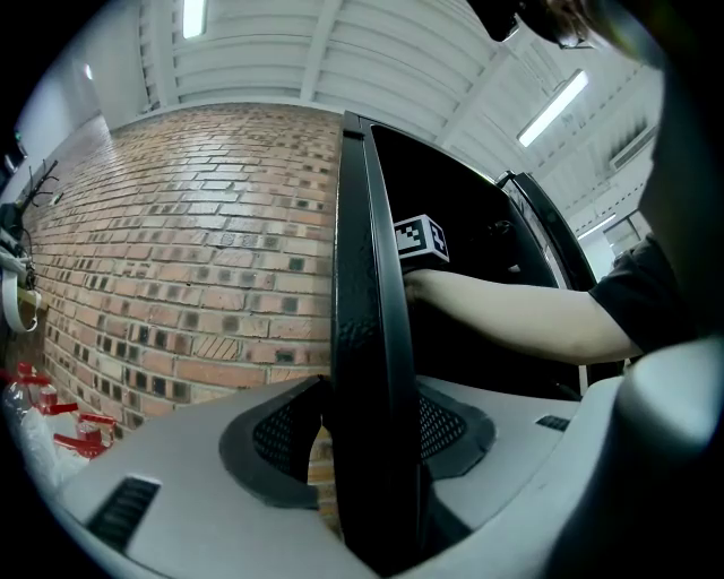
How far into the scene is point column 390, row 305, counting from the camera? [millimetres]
89mm from the camera.
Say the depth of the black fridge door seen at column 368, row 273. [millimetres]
It's about 93mm away.
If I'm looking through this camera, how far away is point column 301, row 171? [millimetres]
It's 605mm away.
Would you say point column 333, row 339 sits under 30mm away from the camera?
no
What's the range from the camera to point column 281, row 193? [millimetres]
530mm or so.
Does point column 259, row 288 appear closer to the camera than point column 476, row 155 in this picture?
yes
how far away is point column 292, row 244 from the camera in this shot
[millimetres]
About 475mm.
